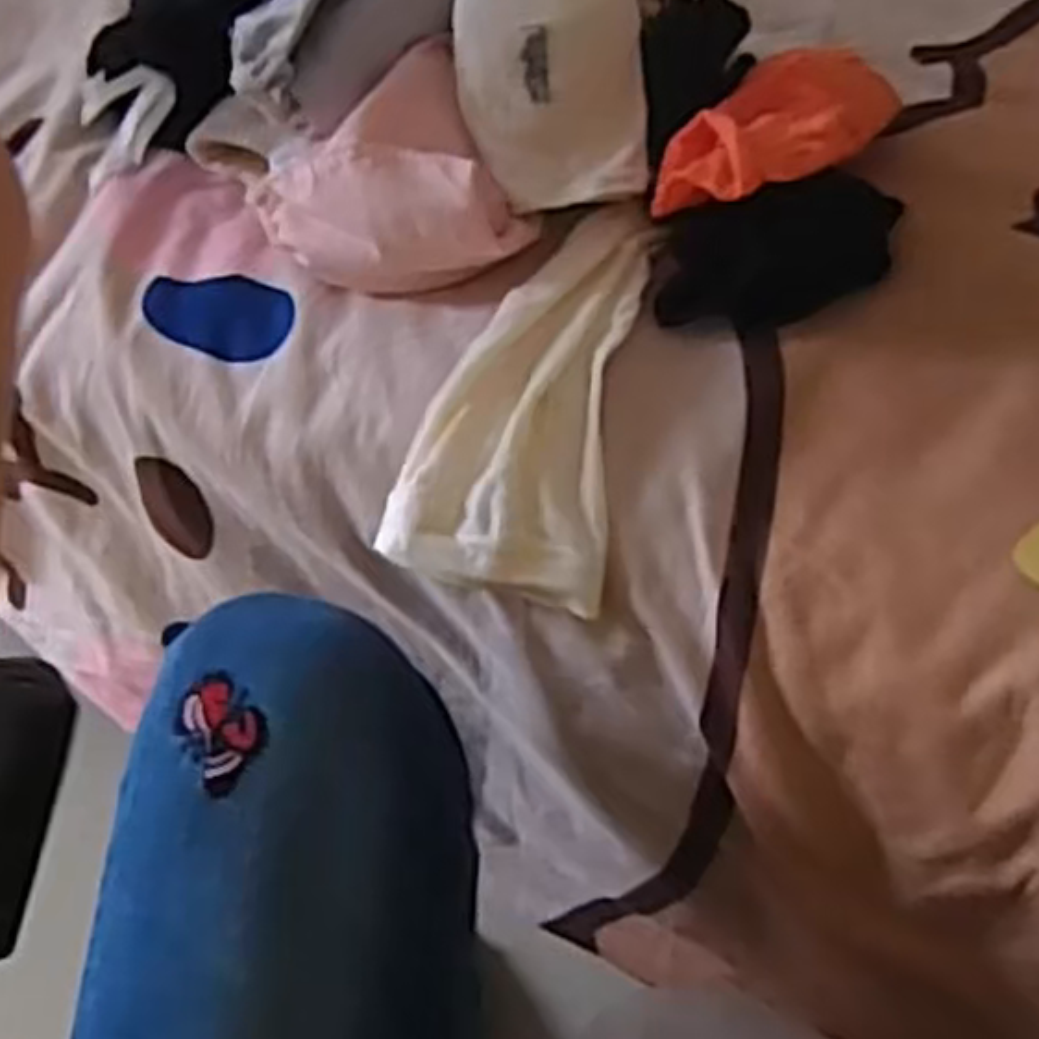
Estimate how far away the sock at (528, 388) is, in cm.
49.1
